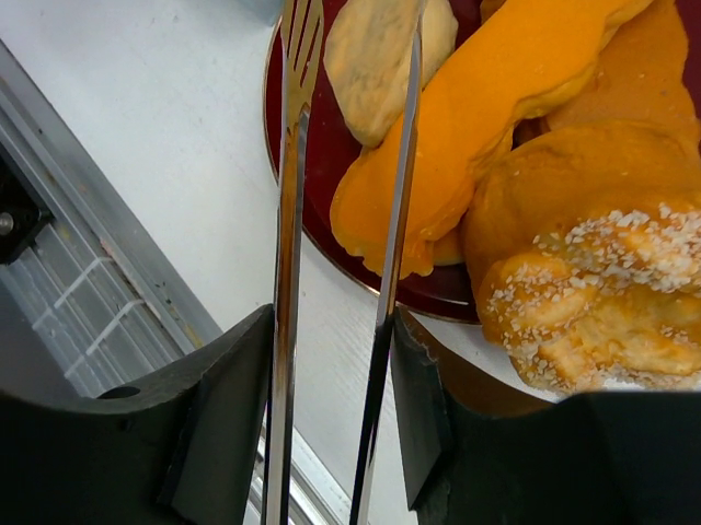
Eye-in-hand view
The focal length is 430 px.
Query: Once the image is turned upside down by a half-turn rotation, is the bread @ <368, 43> on the left or right of the sugar-sprinkled bun @ <583, 223>?
Result: Right.
Query: If the sugar-sprinkled bun @ <583, 223> rolls and bumps the bread @ <368, 43>, does the bread @ <368, 43> get pushed right or left as the camera sees it?
Result: Left.
Query: If they were matching objects, which would take up fewer pixels in this wrist-camera shot, the bread @ <368, 43> or the sugar-sprinkled bun @ <583, 223>?
Result: The bread.
Query: Discarding the one that sits higher in the picture, which of the bread @ <368, 43> or the sugar-sprinkled bun @ <583, 223> is kept?
Result: The sugar-sprinkled bun.
